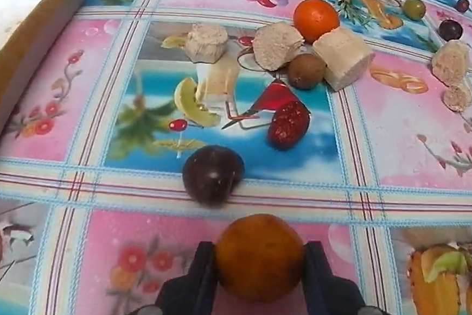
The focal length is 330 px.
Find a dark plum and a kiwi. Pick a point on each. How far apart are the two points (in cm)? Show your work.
Dark plum: pixel (212, 172), depth ≈ 13.8 cm
Kiwi: pixel (306, 71), depth ≈ 19.0 cm
Difference in the image plane ≈ 7.5 cm
Depth difference = 19.0 - 13.8 = 5.2 cm
Straight-line distance = √(difference in the image plane² + depth difference²) = √(7.5² + 5.2²) = 9.1 cm
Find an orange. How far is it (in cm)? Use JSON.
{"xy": [261, 257], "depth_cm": 10.3}
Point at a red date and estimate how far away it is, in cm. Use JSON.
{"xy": [288, 125], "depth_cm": 16.7}
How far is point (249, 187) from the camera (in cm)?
16.0
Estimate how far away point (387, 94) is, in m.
0.22
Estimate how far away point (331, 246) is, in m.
0.15
